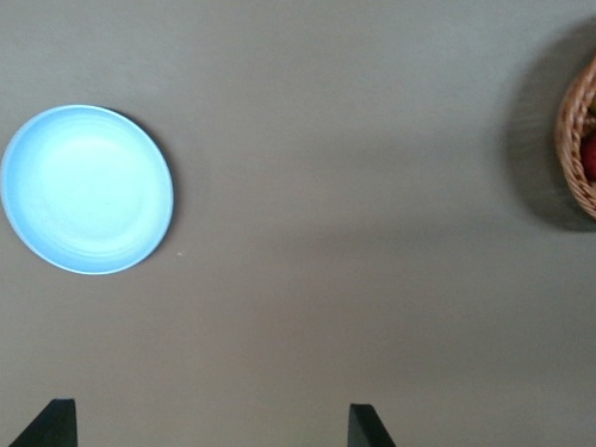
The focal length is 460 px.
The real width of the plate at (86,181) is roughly 0.201 m.
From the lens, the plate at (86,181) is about 0.551 m away.
